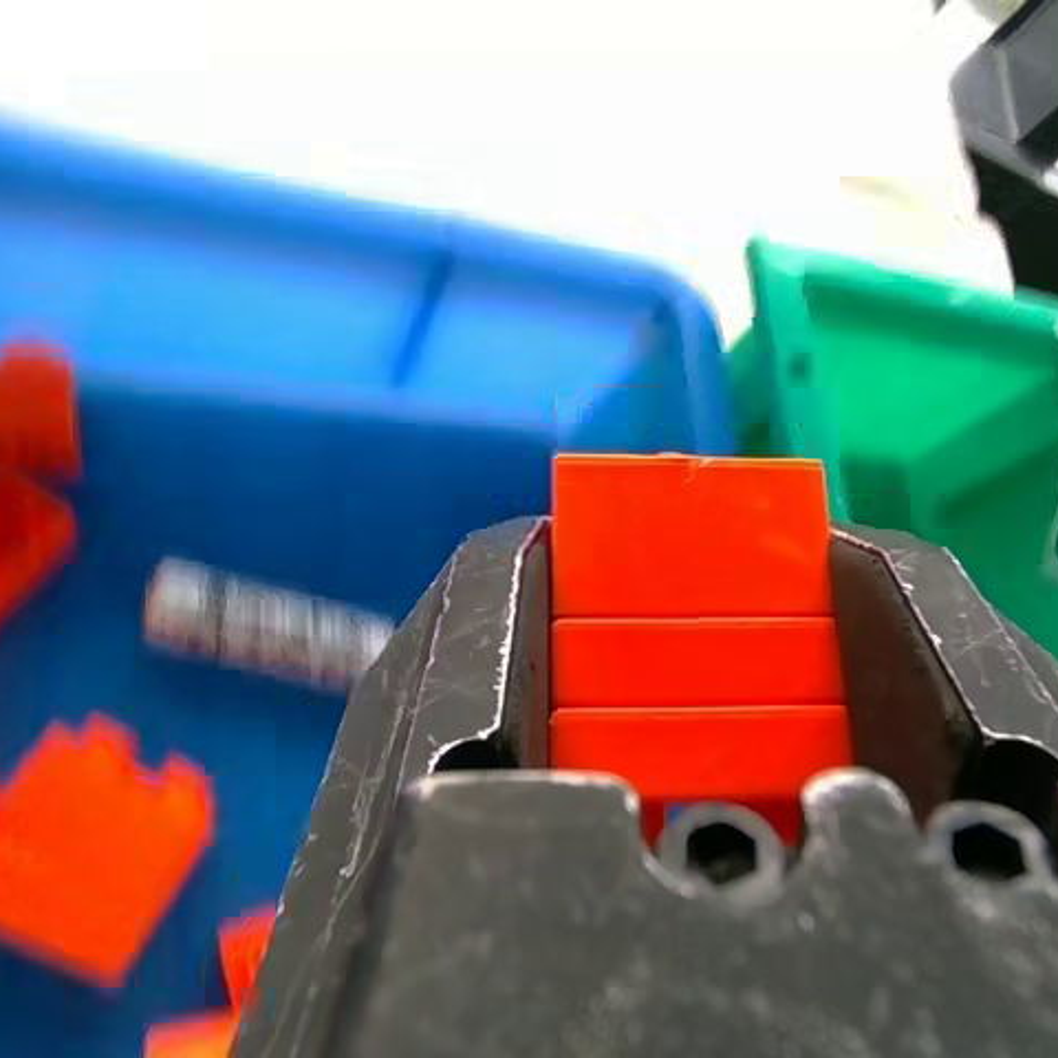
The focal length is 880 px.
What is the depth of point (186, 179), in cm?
15.7
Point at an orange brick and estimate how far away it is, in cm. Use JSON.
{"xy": [691, 583], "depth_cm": 9.1}
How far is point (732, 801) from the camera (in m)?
0.083
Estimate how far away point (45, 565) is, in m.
0.164
